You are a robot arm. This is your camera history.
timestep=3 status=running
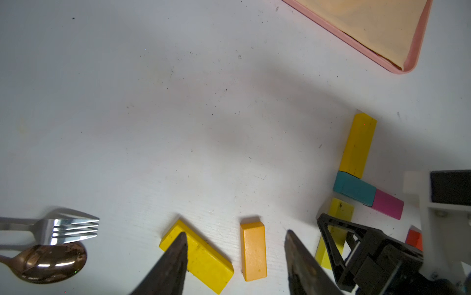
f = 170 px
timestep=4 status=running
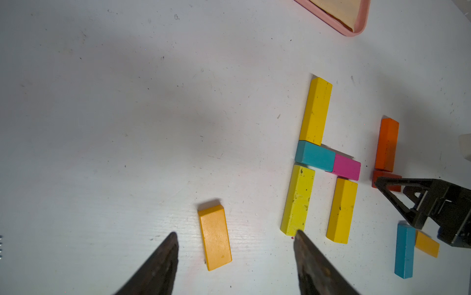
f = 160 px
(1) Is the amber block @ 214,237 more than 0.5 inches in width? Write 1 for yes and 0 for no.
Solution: 1
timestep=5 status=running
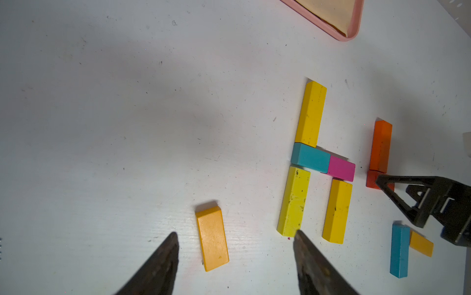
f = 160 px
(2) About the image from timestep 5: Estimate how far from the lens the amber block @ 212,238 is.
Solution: 7.3 inches from the camera.
